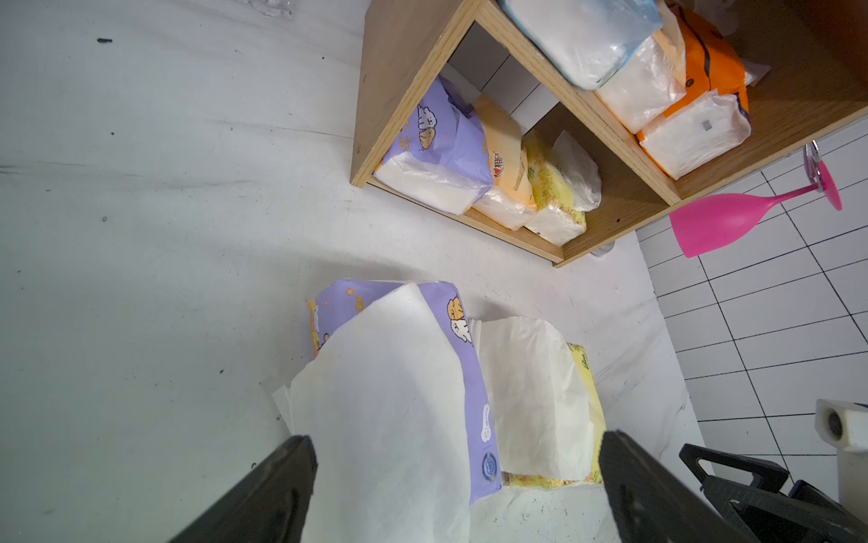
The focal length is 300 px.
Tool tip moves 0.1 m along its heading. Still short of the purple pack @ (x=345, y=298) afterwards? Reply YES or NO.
NO
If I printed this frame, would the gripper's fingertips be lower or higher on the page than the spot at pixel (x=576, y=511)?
higher
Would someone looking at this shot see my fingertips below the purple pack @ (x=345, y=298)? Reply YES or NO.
YES
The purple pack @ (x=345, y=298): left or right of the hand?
left
